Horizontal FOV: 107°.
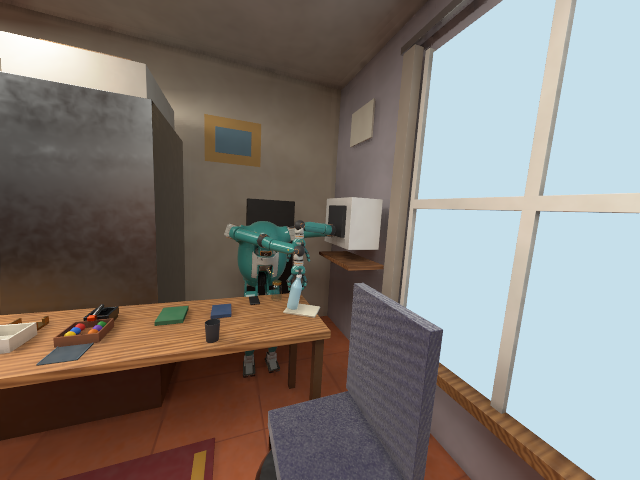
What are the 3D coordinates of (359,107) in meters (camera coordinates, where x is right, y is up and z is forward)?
(0.396, 1.330, 2.363)

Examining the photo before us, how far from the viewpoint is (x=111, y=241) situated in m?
1.369

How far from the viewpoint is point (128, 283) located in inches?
56.17

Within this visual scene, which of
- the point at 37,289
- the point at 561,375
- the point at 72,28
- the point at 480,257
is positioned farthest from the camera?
the point at 72,28

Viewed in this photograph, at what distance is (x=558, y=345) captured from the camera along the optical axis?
0.893 meters

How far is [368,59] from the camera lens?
2.177m

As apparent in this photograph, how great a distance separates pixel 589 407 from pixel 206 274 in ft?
9.005

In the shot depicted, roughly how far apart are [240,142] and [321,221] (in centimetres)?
123.9

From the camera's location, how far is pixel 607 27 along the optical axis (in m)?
0.782

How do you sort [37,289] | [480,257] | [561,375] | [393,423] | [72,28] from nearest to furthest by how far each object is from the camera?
[393,423]
[561,375]
[480,257]
[37,289]
[72,28]

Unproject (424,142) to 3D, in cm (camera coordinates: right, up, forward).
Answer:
(67.3, 62.8, 151.6)

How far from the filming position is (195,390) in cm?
174.6

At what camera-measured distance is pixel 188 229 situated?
94.31 inches

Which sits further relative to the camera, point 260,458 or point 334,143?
point 334,143

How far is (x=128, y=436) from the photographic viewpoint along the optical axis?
1380 mm

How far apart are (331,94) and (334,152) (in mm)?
641

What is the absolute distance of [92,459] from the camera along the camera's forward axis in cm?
124.8

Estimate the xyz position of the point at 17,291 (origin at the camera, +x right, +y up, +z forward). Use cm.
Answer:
(-161.3, -27.5, 125.6)

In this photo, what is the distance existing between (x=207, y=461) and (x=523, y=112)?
2280 millimetres

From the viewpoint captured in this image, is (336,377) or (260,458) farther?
(336,377)

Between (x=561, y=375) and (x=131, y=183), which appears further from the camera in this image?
(x=131, y=183)

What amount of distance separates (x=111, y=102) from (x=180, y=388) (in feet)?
6.300

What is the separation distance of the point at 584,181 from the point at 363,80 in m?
2.055
